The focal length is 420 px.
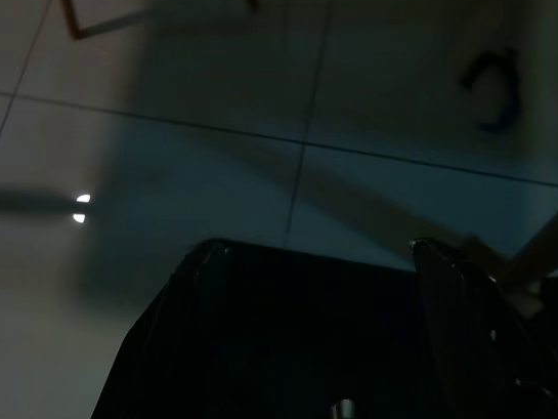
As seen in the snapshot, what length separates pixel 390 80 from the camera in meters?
0.825

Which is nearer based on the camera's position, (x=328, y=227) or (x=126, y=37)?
(x=328, y=227)

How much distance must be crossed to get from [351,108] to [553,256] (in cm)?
46.5

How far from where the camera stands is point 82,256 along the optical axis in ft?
2.496

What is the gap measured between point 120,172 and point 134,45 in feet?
0.886

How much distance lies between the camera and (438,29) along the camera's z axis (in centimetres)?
84.9

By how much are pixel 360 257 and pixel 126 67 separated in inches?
23.48

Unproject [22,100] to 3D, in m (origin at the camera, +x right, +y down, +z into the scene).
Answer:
(-0.515, -0.218, 0.826)

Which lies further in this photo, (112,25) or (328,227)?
(112,25)

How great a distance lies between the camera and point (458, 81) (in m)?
0.826

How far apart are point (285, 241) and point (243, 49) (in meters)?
0.406

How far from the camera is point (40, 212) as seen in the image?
78.3 cm

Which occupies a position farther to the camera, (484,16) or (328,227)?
(484,16)

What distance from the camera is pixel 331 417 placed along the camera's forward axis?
2.134 feet

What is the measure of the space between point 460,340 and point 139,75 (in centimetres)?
86.7

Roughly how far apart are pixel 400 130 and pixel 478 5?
0.341 meters

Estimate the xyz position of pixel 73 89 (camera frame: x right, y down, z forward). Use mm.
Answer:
(-414, -242, 828)

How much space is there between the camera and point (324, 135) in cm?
79.4

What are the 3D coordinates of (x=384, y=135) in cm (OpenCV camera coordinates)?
(20.3, -14.2, 79.5)

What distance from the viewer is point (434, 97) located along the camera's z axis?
0.818m

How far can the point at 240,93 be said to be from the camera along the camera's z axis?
32.38 inches
